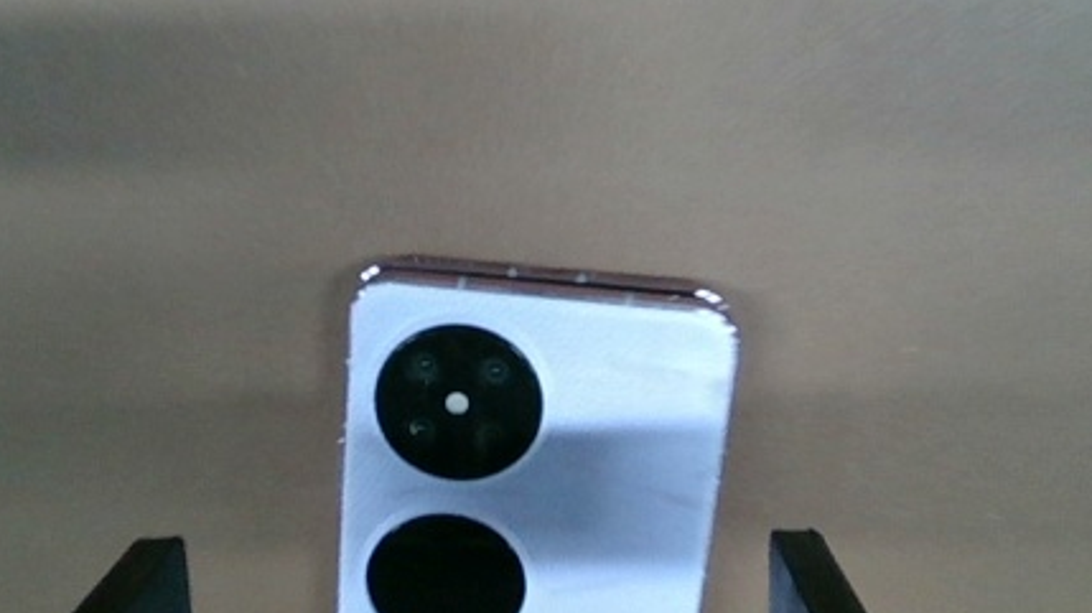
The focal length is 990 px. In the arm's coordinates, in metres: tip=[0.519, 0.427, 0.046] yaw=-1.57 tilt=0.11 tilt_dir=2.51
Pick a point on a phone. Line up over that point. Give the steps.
Phone: pixel (535, 410)
Where the gripper would land: (496, 478)
Error right in the image: about 0.008 m
Error up in the image: about 0.014 m
Image right, in the arm's axes = (cos(yaw), sin(yaw)) = (cos(-1.57), sin(-1.57)) = (0.001, -1.000)
Image up, in the arm's axes = (-sin(yaw), cos(yaw)) = (1.000, 0.001)
Move = error right * image right + error up * image up = 0.008 * (0.001, -1.000) + 0.014 * (1.000, 0.001) = (0.014, -0.008) m
Goal = tip + move = (0.519, 0.427) + (0.014, -0.008) = (0.533, 0.419) m
Distance to move = sqrt(0.014^2 + (-0.008)^2) = 0.016 m
Lined up already (within 0.02 m)? 0.016 < 0.02, so yes
